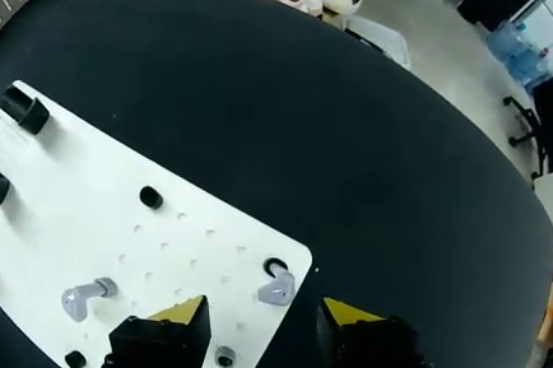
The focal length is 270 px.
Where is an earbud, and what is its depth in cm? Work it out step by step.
Pixel: (277, 288)
Opposite edges: (271, 305), (287, 270)
Span in pixels = sqrt((287 - 271)^2 + (305 - 270)^2) = 38 px
Actual span: about 1.8 cm
Distance = focal length * actual span / span in pixels = 270 * 1.8 / 38 = 12.8 cm
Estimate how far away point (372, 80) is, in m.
0.199
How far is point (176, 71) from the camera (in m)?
0.176
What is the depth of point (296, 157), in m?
0.174
